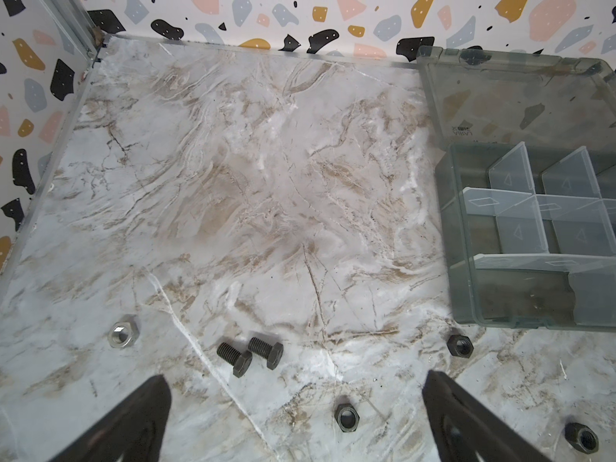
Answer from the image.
how far apart the spot at pixel 508,156 and the spot at pixel 159,426
Answer in centimetres. Answer in a sentence.
The Euclidean distance from the spot at pixel 508,156 to the spot at pixel 159,426 measures 40.5 cm.

I'm trying to tell which is farther from the camera, the spot at pixel 527,75 or the spot at pixel 439,202. Answer in a sentence.
As for the spot at pixel 527,75 and the spot at pixel 439,202, the farther away is the spot at pixel 527,75.

Give me the depth of the spot at pixel 159,426. Answer in centimetres. Answer in a sentence.
In this image, the depth of the spot at pixel 159,426 is roughly 8.3 cm.

please estimate depth for the spot at pixel 112,184
Answer in centimetres. Tell me briefly.
The spot at pixel 112,184 sits 32.3 cm from the camera.

How far does the camera sit from the spot at pixel 155,183? Answer in centimetres. Answer in a sentence.
In camera coordinates, the spot at pixel 155,183 has a depth of 32.7 cm.

